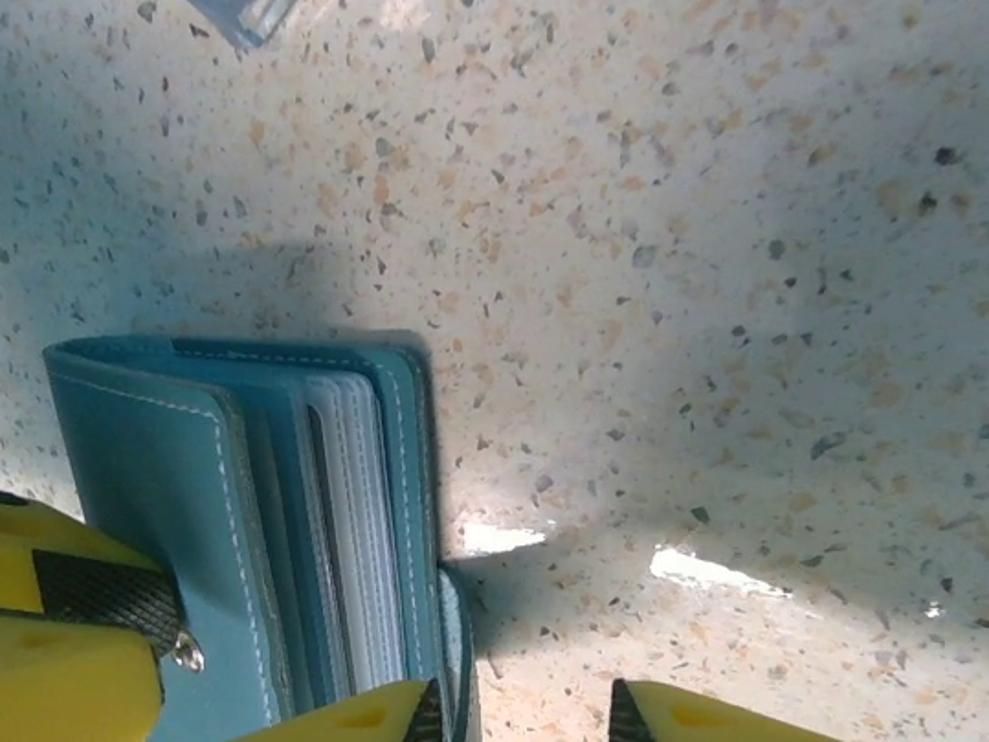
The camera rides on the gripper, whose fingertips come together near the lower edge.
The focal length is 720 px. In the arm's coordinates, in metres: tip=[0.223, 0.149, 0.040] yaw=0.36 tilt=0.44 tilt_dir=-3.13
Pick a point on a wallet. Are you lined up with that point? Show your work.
Wallet: pixel (265, 469)
Where the gripper would land: (605, 593)
Gap right in the picture ≈ -0.050 m
Gap up in the picture ≈ 0.024 m
Picture right, in the arm's axes = (cos(yaw), sin(yaw)) = (cos(0.36), sin(0.36)) = (0.936, 0.352)
Picture up, in the arm's axes = (-sin(yaw), cos(yaw)) = (-0.352, 0.936)
Move = gap right · picture right + gap up · picture up = -0.050 · (0.936, 0.352) + 0.024 · (-0.352, 0.936) = (-0.055, 0.005) m
Goal = tip + move = (0.223, 0.149) + (-0.055, 0.005) = (0.168, 0.154) m
Distance to move = √((-0.055)² + 0.005²) = 0.055 m
Lined up (within 0.02 m)? 0.055 ≥ 0.02, so no
